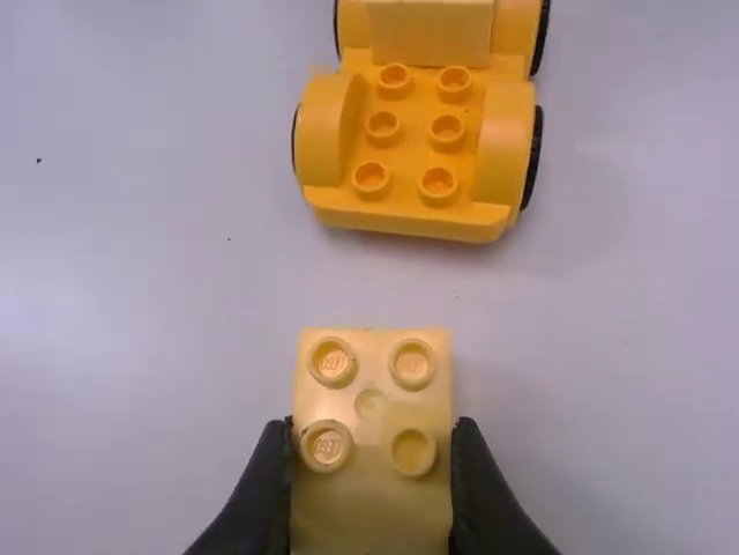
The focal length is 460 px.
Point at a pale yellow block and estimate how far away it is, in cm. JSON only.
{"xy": [432, 34], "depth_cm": 11.5}
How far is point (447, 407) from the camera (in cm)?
8.9
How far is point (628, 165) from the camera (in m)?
0.127
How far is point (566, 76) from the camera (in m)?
0.141
